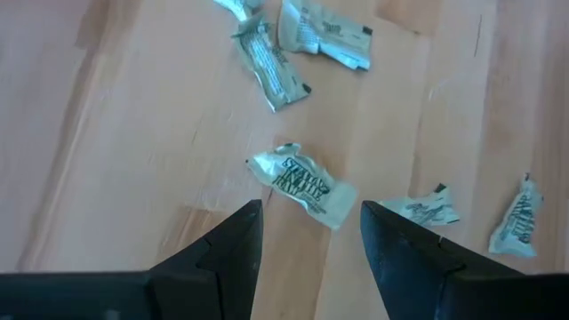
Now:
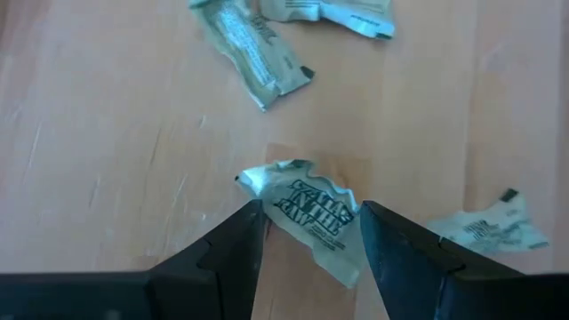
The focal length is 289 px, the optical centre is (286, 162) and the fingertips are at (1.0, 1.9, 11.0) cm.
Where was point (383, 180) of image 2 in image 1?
[353, 168]
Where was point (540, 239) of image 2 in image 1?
[455, 218]
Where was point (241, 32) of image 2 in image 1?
[265, 56]
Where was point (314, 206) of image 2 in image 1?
[301, 181]
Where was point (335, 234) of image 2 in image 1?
[318, 200]
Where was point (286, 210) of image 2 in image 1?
[282, 186]
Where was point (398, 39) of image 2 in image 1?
[372, 72]
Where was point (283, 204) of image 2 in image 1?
[279, 181]
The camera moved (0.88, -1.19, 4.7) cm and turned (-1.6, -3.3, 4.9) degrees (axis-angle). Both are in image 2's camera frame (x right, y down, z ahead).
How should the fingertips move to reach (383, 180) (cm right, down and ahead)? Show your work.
Same point in image 1: (353, 168)
Lens distortion: small
With the camera's turn undone = (353, 168) rotated by (1.6, 3.3, -4.9) degrees = (371, 153)
Parallax in y = 153 - 180 = -27 px
Pixels from centre = 153 - 162 = -9 px
Depth = (focal length * move down - pixels from centre * move ahead) / parallax = (289 * (-1.19) - (-9) * 4.7) / (-27) = (-343.91 - (-42.3)) / (-27) = -301.61 / (-27) = 11.2 cm
Right of the camera = (x - centre x) * depth / focal length = (383 - 286) * 11.2 / 289 = 3.8 cm
Down from the camera = (y - centre y) * depth / focal length = (180 - 162) * 11.2 / 289 = 0.7 cm
Offset = (right, down, depth) - fingertips = (3.8, 0.7, 11.2) - (1.0, 1.9, 11.0) = (2.8, -1.2, 0.2) cm
If I closed now, would that point be between the fingertips? maybe
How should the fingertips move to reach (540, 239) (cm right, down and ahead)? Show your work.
Same point in image 1: (455, 218)
Lens distortion: small
With the camera's turn undone = (455, 218) rotated by (1.6, 3.3, -4.9) degrees = (481, 196)
Parallax in x = 481 - 540 = -59 px
Pixels from centre = 481 - 286 = 195 px
Depth = (focal length * move right - pixels from centre * move ahead) / parallax = (289 * 0.88 - 195 * 4.7) / (-59) = (254.32 - 916.5) / (-59) = -662.18 / (-59) = 11.2 cm
Right of the camera: about 10.0 cm
Down from the camera: about 3.0 cm
Offset = (right, down, depth) - fingertips = (10.0, 3.0, 11.2) - (1.0, 1.9, 11.0) = (9.0, 1.1, 0.2) cm
If I closed now, would that point be between the fingertips? no
